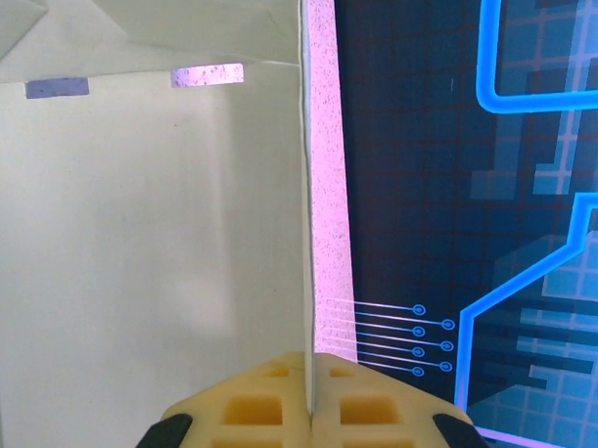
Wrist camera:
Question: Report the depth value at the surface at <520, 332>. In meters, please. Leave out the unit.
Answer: 0.482

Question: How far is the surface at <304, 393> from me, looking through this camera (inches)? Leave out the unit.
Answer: 2.8

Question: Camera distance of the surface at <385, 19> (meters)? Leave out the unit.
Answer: 0.408

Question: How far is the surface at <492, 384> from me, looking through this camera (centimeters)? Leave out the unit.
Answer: 52.6

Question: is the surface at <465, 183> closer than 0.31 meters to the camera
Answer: no

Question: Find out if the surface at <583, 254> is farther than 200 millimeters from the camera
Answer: yes

